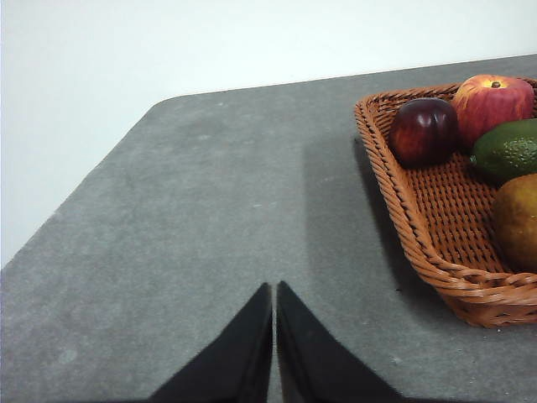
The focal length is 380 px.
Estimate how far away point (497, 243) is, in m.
0.274
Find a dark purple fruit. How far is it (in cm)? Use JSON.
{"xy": [423, 129], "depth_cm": 34.1}
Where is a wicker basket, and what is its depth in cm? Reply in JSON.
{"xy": [404, 189], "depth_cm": 26.4}
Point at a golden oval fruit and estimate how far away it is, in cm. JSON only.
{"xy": [516, 221], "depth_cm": 23.7}
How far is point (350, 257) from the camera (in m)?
0.298
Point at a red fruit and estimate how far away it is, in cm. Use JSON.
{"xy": [493, 102], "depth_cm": 33.6}
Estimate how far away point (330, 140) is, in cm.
47.5
